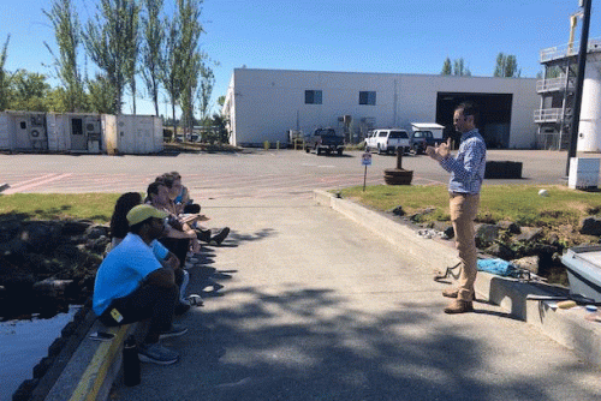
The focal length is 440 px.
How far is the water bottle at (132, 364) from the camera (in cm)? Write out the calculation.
Edge pixels: (130, 335), (132, 386)
True size ≈ 35.0 cm
Size in pixels = √((132 - 130)² + (386 - 335)²) = 51 px
Distance = focal length · true size / size in pixels = 440 · 35.0 / 51 = 302.0 cm
